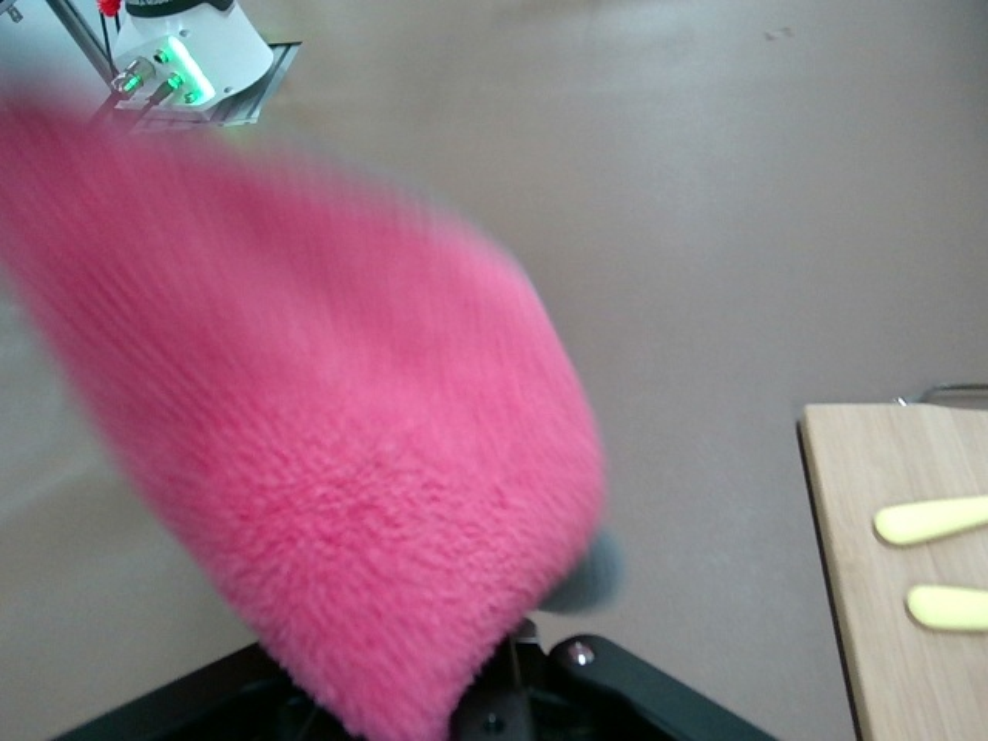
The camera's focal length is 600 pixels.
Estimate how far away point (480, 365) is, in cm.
12.7
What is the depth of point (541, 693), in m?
0.109
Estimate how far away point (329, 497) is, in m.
0.100
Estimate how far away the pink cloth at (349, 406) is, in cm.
11.4
